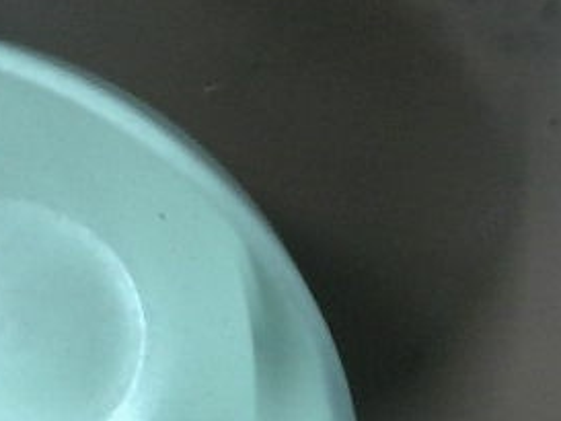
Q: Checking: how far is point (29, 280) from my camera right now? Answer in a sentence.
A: I'd estimate 7.3 inches.
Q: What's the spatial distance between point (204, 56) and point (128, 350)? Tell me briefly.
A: Roughly 2.3 inches in a straight line.
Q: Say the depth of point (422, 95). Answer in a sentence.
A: That's 6.8 inches.
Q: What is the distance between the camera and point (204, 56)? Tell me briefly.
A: Close to 6.8 inches.
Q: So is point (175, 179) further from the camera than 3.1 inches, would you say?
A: Yes.
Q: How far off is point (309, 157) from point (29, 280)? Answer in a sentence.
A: My estimate is 2.3 inches.
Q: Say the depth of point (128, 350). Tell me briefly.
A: Close to 7.4 inches.
